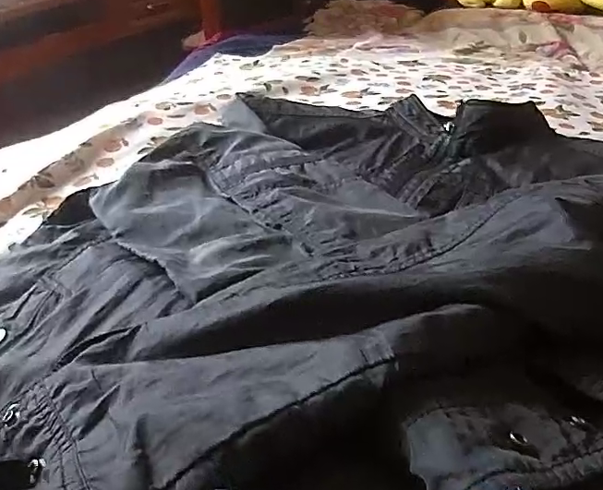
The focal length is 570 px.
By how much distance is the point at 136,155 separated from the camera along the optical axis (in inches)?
24.80

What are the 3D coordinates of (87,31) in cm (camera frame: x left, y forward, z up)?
(63.7, 151.8, 65.0)

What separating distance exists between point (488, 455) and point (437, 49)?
1.168 meters

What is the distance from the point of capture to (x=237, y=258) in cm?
34.7

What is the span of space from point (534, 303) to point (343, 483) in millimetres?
113

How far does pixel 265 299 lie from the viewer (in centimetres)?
25.0

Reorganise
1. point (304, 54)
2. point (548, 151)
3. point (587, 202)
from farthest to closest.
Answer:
point (304, 54)
point (548, 151)
point (587, 202)

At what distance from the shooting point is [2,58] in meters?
1.277

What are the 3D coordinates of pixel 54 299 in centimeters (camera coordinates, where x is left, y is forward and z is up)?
(16.2, 34.6, -2.9)

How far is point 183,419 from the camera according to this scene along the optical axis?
0.195 metres

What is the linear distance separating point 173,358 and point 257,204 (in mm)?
189

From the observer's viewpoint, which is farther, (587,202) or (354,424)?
(587,202)

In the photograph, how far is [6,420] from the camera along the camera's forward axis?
0.797ft

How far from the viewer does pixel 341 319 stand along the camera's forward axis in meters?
0.237

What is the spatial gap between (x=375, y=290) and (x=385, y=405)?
63 mm

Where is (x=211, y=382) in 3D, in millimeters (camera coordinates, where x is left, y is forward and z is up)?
(35, 211, -51)

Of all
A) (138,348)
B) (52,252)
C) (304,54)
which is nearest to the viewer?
(138,348)

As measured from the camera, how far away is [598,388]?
20.2 cm

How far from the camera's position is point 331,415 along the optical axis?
0.185 metres

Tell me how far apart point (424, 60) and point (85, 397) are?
3.104 feet

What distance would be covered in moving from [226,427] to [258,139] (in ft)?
1.241

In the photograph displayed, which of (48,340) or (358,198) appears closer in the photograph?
(48,340)
